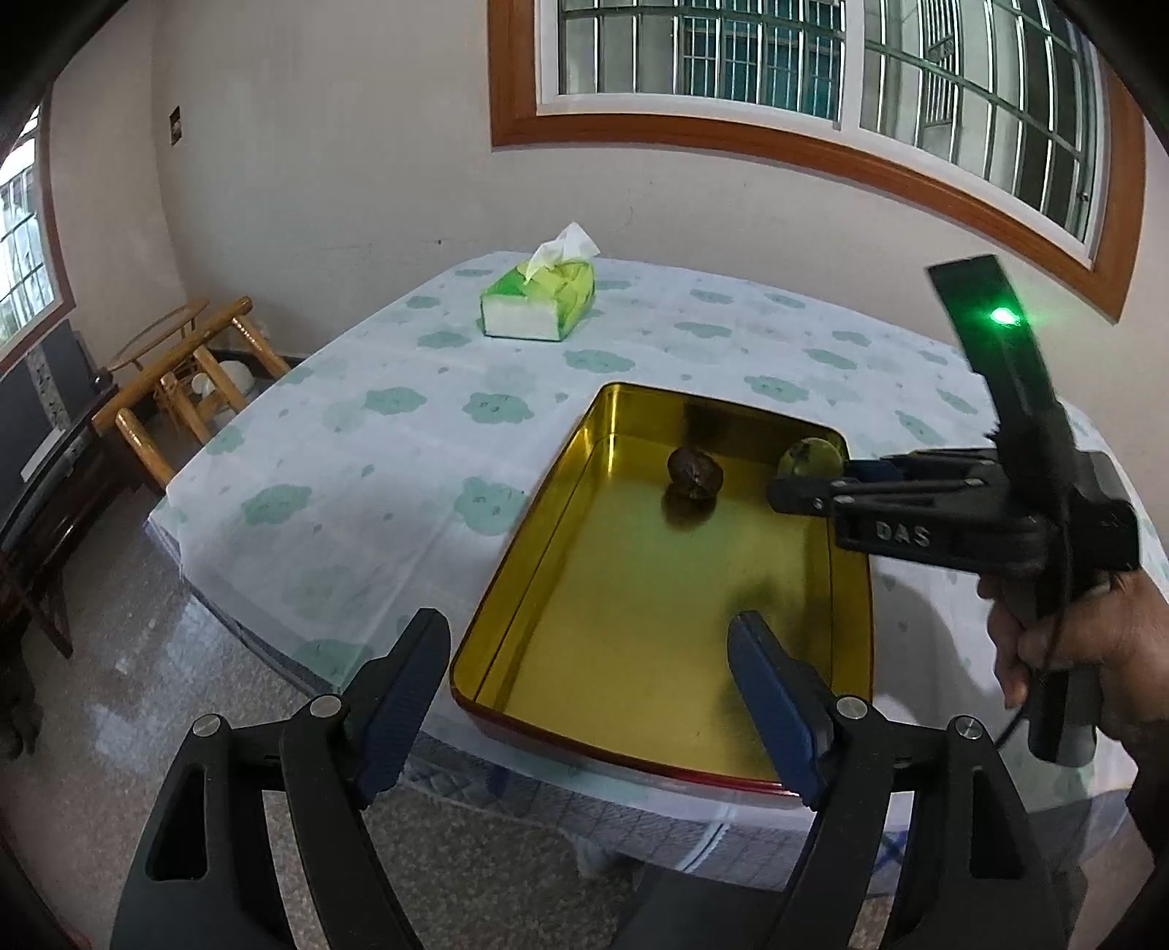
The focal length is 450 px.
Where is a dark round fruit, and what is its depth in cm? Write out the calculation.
Location: (695, 476)
Edges: (668, 462), (720, 488)
Span in pixels = √((720 − 668)² + (488 − 462)²) = 58 px
Real span ≈ 3.9 cm
Distance from the camera = focal length × real span ÷ span in pixels = 450 × 3.9 ÷ 58 = 30.3 cm
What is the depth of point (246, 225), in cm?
114.1
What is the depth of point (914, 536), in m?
0.12
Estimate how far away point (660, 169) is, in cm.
72.2
